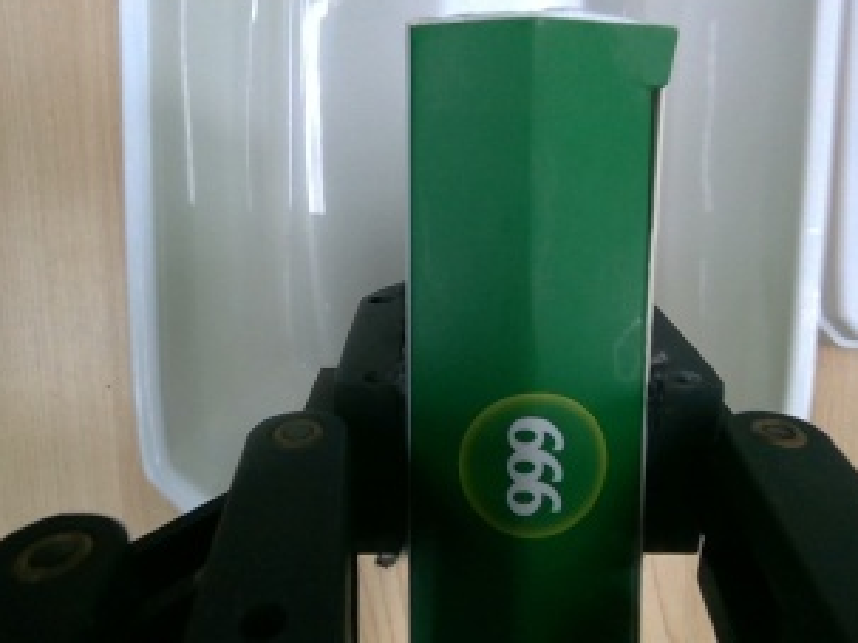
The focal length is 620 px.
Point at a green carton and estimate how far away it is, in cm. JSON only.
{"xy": [533, 86], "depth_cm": 6.8}
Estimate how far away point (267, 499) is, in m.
0.06
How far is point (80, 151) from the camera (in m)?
0.27
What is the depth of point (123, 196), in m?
0.28
